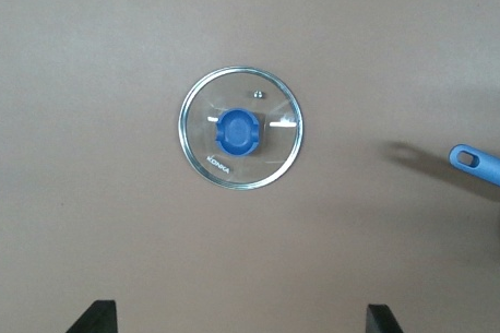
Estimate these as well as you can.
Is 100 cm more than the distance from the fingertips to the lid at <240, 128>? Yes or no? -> Yes.
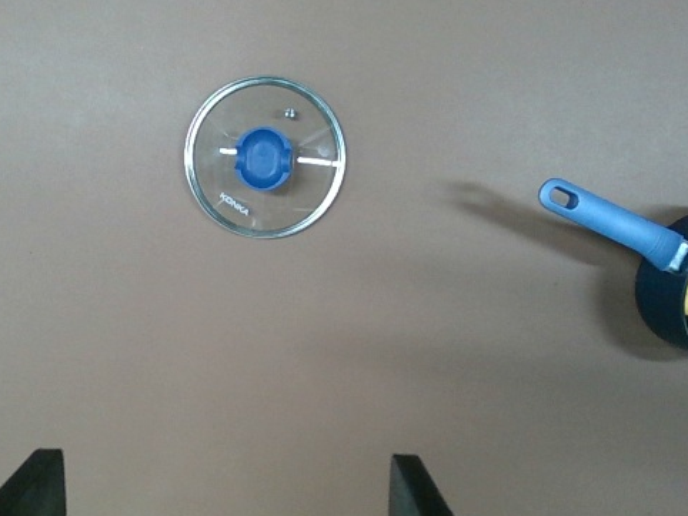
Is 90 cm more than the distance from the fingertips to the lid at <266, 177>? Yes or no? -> Yes.
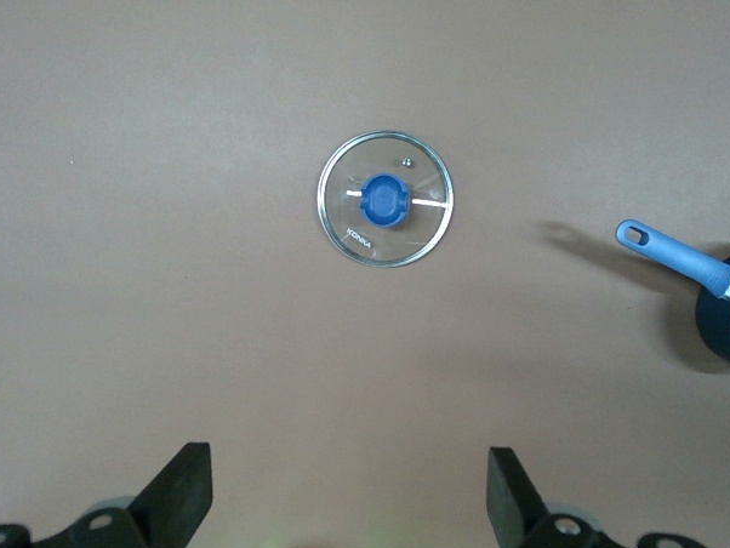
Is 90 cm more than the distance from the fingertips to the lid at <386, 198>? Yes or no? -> Yes.
